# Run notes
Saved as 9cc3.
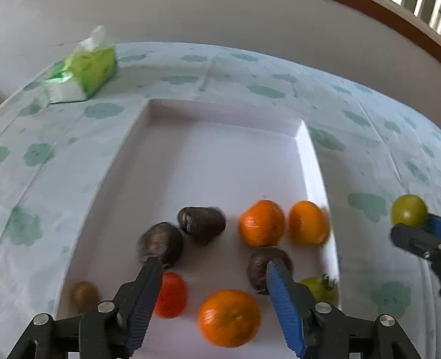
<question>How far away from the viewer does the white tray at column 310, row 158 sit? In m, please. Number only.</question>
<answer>0.256</answer>
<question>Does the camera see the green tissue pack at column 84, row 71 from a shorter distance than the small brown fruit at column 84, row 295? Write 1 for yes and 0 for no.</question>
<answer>0</answer>
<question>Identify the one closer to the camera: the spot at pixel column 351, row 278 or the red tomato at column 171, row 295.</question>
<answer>red tomato at column 171, row 295</answer>
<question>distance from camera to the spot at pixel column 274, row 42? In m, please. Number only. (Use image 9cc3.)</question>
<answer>0.692</answer>
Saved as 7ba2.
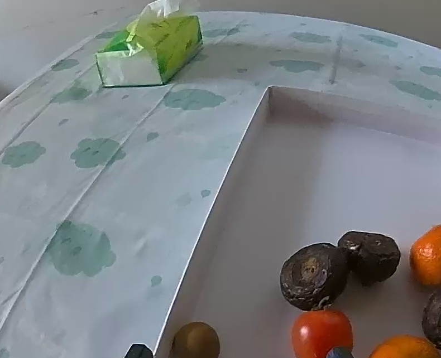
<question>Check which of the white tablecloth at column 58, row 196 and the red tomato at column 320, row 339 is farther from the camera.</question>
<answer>white tablecloth</answer>
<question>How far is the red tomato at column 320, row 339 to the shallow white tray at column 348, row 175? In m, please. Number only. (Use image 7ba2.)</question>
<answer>0.157</answer>
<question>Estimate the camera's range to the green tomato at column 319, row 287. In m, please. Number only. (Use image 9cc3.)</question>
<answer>0.143</answer>
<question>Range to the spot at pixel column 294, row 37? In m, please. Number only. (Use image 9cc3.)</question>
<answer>0.663</answer>
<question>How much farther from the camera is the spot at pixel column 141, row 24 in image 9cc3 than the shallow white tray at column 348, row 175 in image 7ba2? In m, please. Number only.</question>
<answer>0.434</answer>
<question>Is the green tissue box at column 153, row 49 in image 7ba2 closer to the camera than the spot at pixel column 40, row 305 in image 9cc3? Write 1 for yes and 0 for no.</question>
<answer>0</answer>
